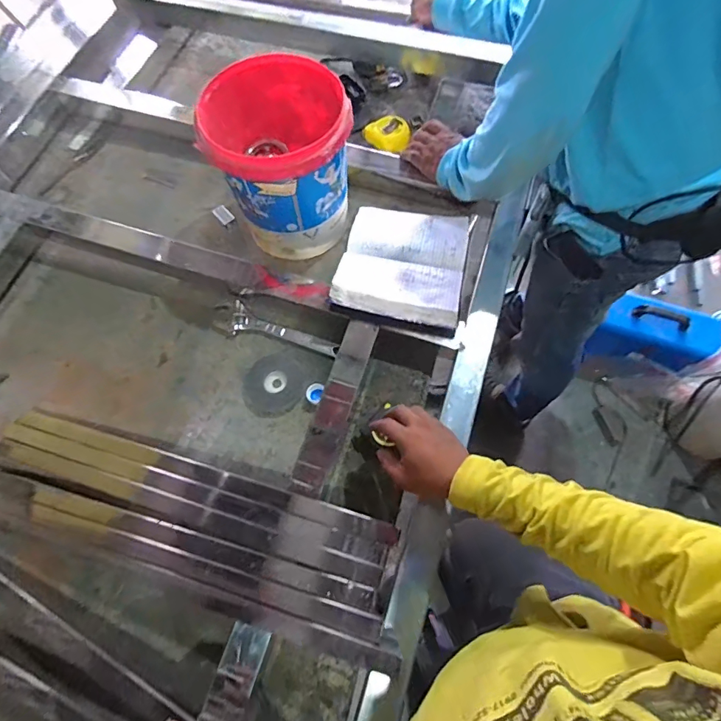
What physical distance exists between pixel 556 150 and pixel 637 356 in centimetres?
98.4

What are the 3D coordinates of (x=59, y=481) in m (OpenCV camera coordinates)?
(-0.452, 0.182, 0.639)

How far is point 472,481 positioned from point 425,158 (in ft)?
1.950

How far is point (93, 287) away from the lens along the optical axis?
80.9 cm

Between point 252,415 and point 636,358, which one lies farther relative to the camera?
point 636,358

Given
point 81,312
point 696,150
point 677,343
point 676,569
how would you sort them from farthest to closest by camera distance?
point 677,343
point 81,312
point 696,150
point 676,569

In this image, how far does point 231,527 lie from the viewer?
57.4 centimetres

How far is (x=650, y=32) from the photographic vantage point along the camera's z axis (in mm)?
497

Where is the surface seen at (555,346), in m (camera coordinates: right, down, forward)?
(0.432, -0.032, 0.945)

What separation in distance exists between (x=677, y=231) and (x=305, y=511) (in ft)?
2.411

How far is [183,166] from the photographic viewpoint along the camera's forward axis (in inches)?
36.25

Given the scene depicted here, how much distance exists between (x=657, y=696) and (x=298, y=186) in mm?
663

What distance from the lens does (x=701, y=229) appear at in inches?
27.69

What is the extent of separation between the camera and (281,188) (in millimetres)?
634

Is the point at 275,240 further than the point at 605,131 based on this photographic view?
Yes

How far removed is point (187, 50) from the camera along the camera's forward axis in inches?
41.09

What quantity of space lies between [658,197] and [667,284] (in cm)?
120.1

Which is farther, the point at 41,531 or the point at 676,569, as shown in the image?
the point at 41,531

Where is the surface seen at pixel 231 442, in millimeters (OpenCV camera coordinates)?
(-208, 133, 690)

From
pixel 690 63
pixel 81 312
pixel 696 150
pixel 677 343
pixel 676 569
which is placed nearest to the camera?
pixel 676 569

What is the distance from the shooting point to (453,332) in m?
0.685

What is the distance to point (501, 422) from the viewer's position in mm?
1370

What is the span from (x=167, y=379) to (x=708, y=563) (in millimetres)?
735
